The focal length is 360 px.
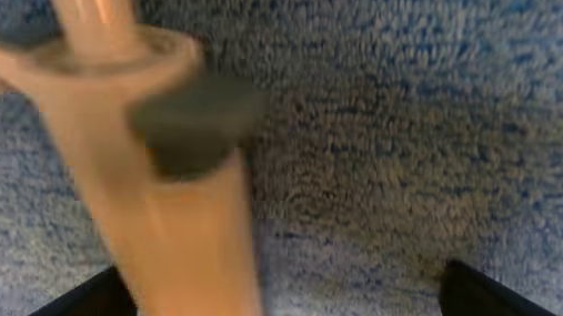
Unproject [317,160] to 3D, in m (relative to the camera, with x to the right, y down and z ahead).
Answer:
(0.008, 0.000, 0.083)

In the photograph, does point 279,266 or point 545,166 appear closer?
point 545,166

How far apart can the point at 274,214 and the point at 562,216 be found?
0.068 meters

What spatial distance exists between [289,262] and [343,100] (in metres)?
0.052

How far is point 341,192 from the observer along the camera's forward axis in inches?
3.43

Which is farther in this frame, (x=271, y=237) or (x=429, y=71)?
(x=271, y=237)

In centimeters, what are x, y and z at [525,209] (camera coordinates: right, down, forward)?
(5.6, 1.2, 8.3)

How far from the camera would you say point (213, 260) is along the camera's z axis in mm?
82

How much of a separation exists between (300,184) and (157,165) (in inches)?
1.38

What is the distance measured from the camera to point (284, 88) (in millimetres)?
75

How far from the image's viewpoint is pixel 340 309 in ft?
0.374

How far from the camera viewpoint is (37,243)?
0.122m

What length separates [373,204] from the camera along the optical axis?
0.288ft

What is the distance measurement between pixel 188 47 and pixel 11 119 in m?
0.058

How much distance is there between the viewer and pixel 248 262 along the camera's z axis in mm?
93

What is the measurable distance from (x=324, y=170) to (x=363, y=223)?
19 mm

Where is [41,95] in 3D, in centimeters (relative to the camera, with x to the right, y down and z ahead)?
(-4.3, -1.1, 6.3)

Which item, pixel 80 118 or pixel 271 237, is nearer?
pixel 80 118

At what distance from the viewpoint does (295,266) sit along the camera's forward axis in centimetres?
10.4

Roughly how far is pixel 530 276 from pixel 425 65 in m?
0.067

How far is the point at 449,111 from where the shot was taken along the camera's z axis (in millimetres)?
72
